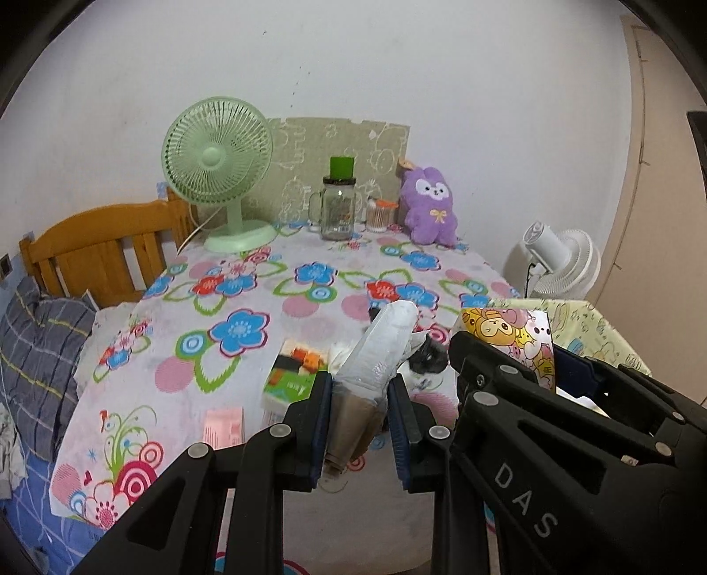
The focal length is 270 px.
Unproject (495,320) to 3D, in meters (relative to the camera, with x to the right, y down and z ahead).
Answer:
(0.065, 0.005, 0.116)

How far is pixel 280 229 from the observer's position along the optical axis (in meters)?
0.639

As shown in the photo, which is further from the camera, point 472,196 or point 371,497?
point 472,196

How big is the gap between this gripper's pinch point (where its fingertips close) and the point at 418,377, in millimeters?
183

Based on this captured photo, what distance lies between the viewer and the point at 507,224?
30.79 inches

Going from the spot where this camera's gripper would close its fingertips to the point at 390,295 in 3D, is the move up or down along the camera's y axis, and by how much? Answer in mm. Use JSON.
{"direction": "up", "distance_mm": 56}

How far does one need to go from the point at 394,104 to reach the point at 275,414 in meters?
0.710

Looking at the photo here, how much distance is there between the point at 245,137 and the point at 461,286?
1.536ft

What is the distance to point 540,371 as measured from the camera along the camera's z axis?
0.104 m

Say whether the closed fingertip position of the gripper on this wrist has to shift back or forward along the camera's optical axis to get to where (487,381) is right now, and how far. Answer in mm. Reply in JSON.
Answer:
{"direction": "back", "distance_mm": 45}

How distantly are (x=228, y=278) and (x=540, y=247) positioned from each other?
0.818 meters

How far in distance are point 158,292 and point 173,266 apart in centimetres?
10.2

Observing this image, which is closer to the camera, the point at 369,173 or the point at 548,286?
the point at 369,173

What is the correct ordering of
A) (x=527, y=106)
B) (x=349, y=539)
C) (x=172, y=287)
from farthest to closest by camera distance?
(x=527, y=106)
(x=172, y=287)
(x=349, y=539)

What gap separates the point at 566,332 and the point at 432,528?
0.298 meters

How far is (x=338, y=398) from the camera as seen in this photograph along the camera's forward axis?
0.101m

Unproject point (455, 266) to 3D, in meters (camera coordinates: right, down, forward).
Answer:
(0.207, -0.090, 0.541)

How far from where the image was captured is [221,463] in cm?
6.1

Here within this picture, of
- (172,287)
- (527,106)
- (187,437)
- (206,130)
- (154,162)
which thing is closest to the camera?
(187,437)

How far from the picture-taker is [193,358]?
286mm

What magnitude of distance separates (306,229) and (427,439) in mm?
640

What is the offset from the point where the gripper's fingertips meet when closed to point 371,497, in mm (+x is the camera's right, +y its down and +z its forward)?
(13, 118, 52)

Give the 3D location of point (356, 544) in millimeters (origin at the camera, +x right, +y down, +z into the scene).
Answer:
(0, 177, 148)

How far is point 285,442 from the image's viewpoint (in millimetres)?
69

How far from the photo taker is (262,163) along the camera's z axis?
0.425 m

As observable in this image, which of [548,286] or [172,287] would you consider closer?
[172,287]

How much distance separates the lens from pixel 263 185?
620 mm
